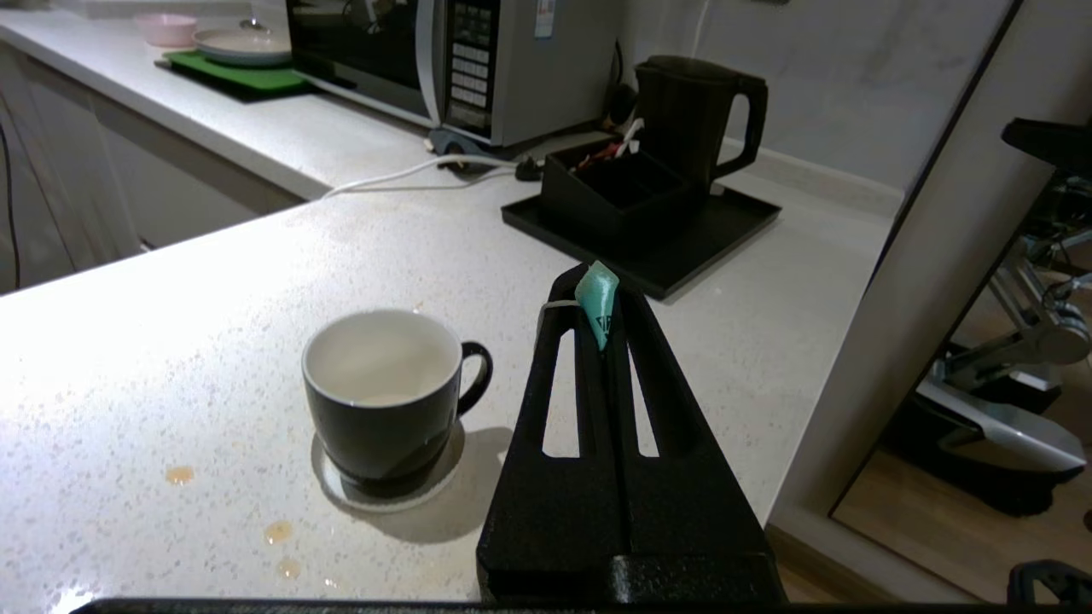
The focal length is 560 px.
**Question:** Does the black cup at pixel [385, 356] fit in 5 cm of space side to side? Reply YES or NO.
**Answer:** NO.

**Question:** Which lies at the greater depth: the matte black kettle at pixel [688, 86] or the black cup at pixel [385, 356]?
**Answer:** The matte black kettle is the farther one.

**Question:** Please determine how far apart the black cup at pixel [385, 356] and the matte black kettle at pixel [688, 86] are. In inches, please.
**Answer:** Approximately 21.2 in.

